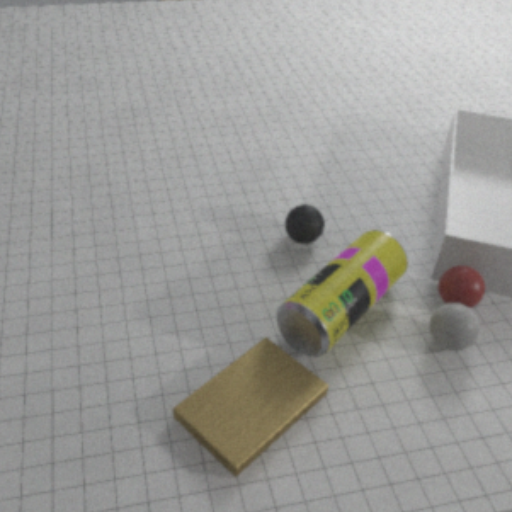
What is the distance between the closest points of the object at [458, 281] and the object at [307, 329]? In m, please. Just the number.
0.03
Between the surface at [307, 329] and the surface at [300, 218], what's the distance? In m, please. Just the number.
0.14
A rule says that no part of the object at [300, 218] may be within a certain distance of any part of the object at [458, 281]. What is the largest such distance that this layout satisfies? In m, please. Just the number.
0.12
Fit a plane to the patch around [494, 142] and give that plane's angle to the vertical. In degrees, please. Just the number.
0
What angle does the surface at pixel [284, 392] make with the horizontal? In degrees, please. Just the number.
0
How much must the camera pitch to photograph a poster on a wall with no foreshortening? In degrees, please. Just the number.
42
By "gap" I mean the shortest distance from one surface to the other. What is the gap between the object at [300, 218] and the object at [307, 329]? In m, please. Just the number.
0.04
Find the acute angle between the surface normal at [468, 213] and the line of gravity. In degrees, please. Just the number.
0
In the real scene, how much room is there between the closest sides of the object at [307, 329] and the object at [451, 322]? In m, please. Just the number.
0.04
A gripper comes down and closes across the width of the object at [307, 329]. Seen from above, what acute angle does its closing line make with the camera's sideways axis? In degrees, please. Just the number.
37
